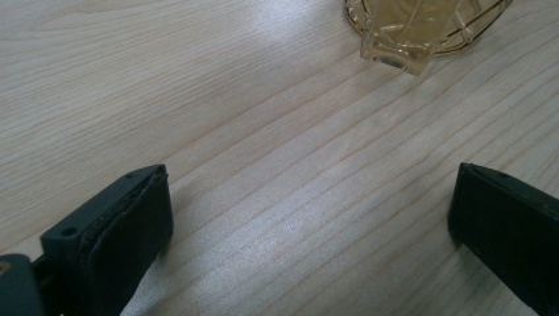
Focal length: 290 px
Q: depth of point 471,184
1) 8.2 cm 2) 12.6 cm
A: 1
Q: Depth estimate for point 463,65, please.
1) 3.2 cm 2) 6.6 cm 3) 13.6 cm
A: 3
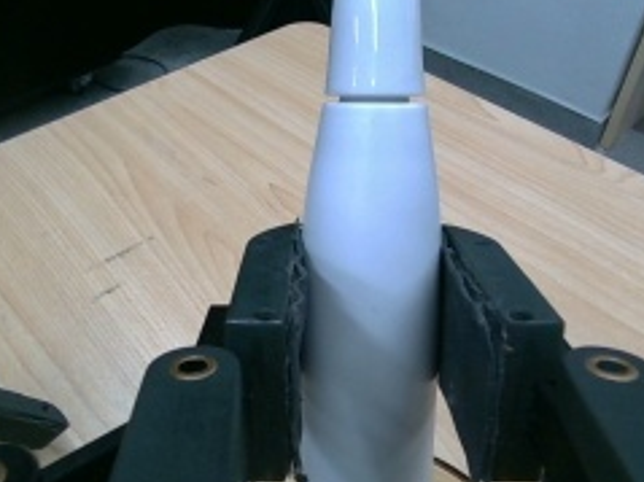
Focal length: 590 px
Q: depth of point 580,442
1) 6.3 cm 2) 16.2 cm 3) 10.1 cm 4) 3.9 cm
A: 1
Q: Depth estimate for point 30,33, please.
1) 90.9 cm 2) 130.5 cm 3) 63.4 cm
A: 2
